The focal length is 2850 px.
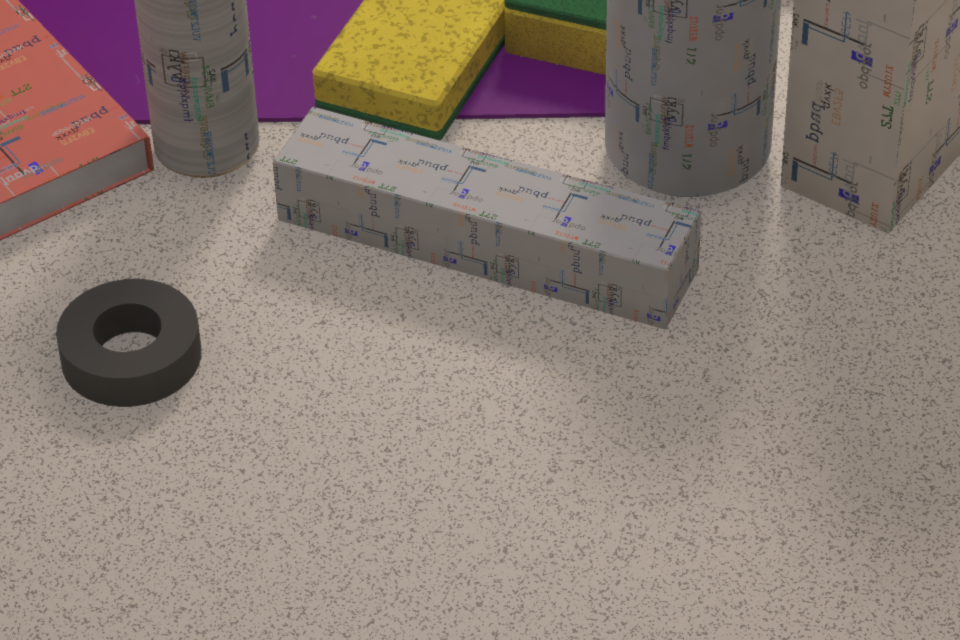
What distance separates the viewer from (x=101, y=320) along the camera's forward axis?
4.368ft

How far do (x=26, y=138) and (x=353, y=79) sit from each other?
165mm

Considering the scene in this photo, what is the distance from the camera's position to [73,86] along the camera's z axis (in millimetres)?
1441

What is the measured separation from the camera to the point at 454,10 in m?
1.469

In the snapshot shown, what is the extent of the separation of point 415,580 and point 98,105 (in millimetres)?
337

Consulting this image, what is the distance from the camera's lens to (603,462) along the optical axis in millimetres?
1282

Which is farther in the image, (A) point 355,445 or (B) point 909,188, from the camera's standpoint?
(B) point 909,188

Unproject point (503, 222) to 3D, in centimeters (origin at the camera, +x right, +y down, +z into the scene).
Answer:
(1.1, -4.6, 133.8)

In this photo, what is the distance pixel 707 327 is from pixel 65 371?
300 mm

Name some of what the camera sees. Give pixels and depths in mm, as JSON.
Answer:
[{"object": "box", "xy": [489, 216], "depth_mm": 1341}]

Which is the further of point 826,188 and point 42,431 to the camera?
point 826,188

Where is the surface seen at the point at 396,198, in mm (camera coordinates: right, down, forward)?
(-40, -58, 1355)

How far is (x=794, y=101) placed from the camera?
136.9 centimetres

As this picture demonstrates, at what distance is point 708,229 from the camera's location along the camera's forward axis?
54.73 inches

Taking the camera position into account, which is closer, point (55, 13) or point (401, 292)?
point (401, 292)

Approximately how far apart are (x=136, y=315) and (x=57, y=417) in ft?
0.212

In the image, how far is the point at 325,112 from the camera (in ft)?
4.586

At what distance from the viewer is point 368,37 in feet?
4.774
